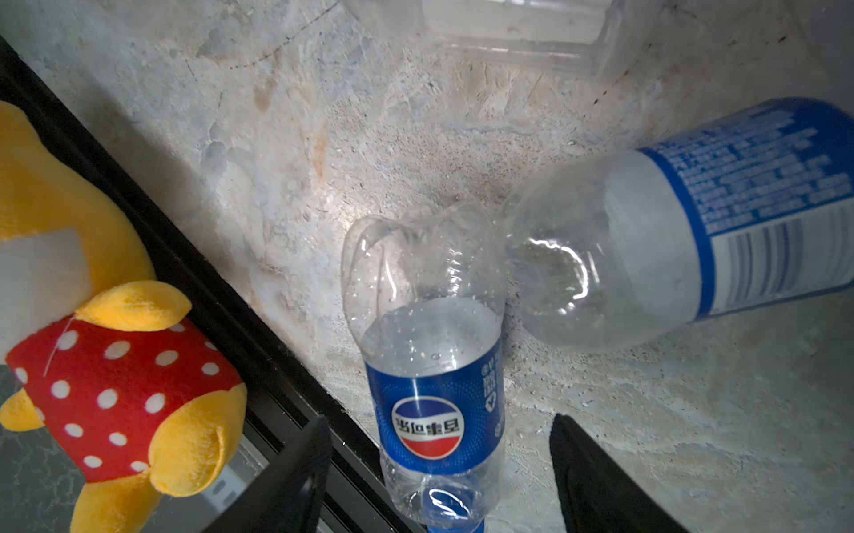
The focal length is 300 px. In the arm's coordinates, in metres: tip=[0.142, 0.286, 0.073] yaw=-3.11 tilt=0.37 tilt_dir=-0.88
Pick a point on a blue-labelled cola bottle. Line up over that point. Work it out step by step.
Blue-labelled cola bottle: at (434, 369)
Where the gripper would land: (441, 415)
Gap right in the picture: about -0.002 m
Gap up in the picture: about 0.017 m
Picture right, in the arm's axes = (cos(yaw), sin(yaw)) = (cos(-3.11), sin(-3.11)) = (-1.000, -0.032)
Picture up, in the arm's axes = (-sin(yaw), cos(yaw)) = (0.032, -1.000)
Move = gap right * picture right + gap up * picture up = -0.002 * (-1.000, -0.032) + 0.017 * (0.032, -1.000) = (0.003, -0.017) m
Goal = tip + move = (0.142, 0.286) + (0.003, -0.017) = (0.145, 0.269) m
Distance to move = sqrt(0.003^2 + (-0.017)^2) = 0.017 m
Lined up before moving (within 0.02 m)? 0.017 < 0.02, so yes
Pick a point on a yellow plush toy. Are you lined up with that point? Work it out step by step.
Yellow plush toy: at (116, 369)
Where the gripper would land: (441, 415)
Gap right in the picture: about -0.155 m
Gap up in the picture: about -0.004 m
Picture right, in the arm's axes = (cos(yaw), sin(yaw)) = (cos(-3.11), sin(-3.11)) = (-1.000, -0.032)
Picture up, in the arm's axes = (-sin(yaw), cos(yaw)) = (0.032, -1.000)
Move = gap right * picture right + gap up * picture up = -0.155 * (-1.000, -0.032) + (-0.004) * (0.032, -1.000) = (0.155, 0.009) m
Goal = tip + move = (0.142, 0.286) + (0.155, 0.009) = (0.297, 0.295) m
Distance to move = sqrt(0.155^2 + 0.009^2) = 0.155 m
Lined up (within 0.02 m)? 0.155 >= 0.02, so no
